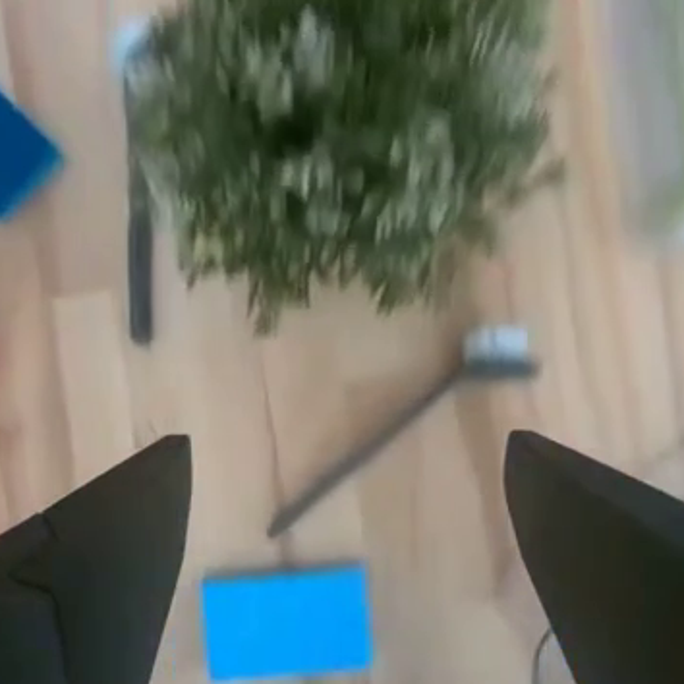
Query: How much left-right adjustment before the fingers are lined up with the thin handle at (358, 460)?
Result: 3.0 cm to the right
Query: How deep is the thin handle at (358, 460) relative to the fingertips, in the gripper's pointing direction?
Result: Roughly 25.7 cm
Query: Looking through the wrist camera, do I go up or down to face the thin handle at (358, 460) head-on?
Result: Down
